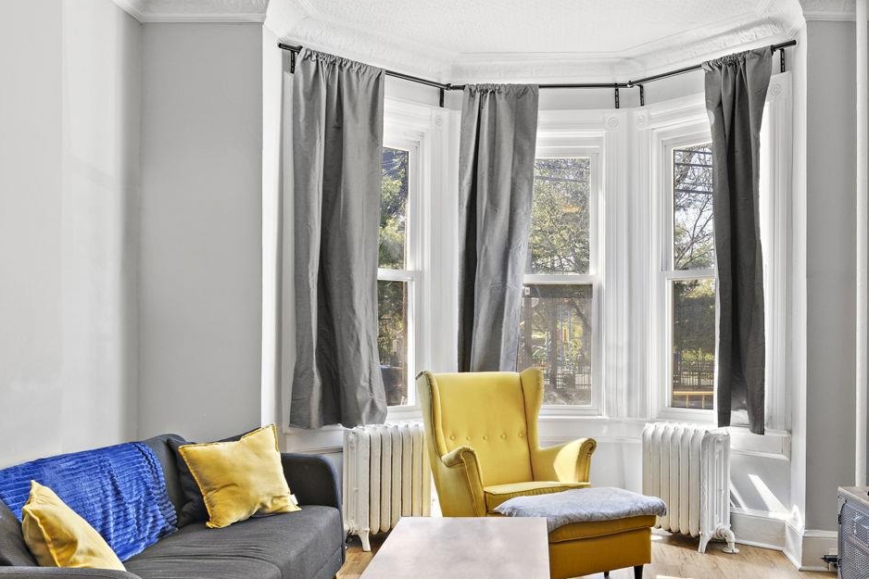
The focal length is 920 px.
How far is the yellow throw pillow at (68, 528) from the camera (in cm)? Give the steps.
Edge pixels: (31, 482), (118, 569)
Actual span ~ 33.0 cm
Span in pixels = sqrt((118 - 31)**2 + (569 - 482)**2) = 123 px
Depth = focal length * actual span / span in pixels = 920 * 33.0 / 123 = 246.8 cm
